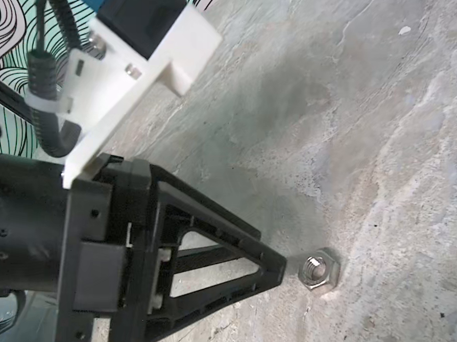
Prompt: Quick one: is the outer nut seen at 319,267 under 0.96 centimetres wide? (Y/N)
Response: N

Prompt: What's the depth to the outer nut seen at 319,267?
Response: 0.202 metres.

